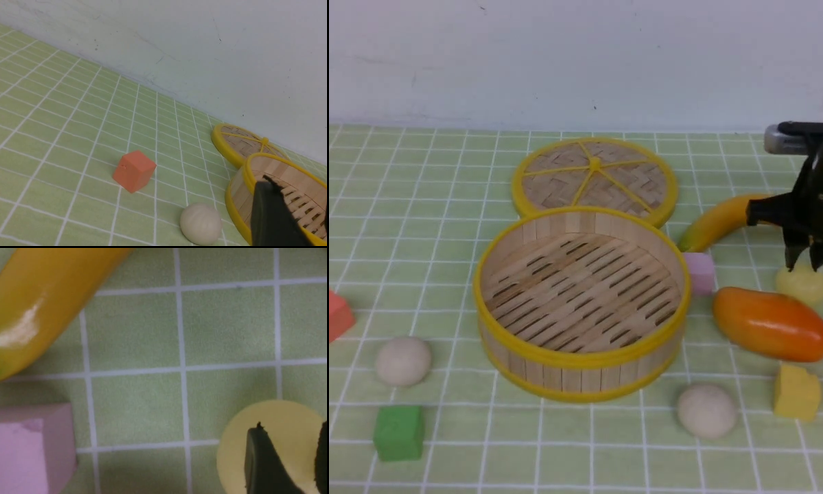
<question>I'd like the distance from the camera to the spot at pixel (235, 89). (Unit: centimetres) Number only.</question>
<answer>81</answer>
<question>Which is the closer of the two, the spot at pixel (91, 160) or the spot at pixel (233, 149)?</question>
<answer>spot at pixel (91, 160)</answer>
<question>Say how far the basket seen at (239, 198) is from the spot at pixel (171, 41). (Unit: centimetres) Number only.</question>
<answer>44</answer>
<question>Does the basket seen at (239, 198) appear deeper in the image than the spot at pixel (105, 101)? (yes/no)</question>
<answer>no</answer>
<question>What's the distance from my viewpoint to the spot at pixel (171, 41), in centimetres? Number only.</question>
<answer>75</answer>
